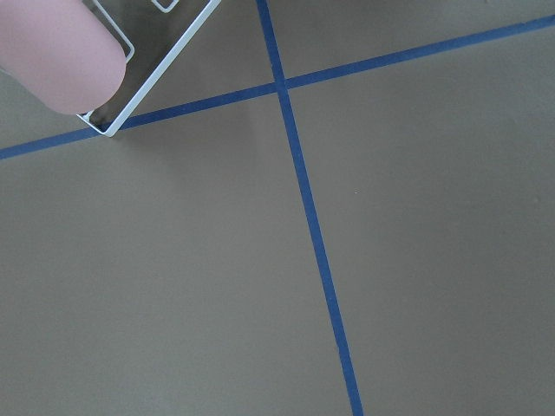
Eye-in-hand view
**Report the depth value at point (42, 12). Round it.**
25 cm

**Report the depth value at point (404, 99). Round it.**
38 cm

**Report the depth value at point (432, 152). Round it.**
38 cm

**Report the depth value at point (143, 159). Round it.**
38 cm

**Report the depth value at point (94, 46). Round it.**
29 cm

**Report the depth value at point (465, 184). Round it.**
37 cm

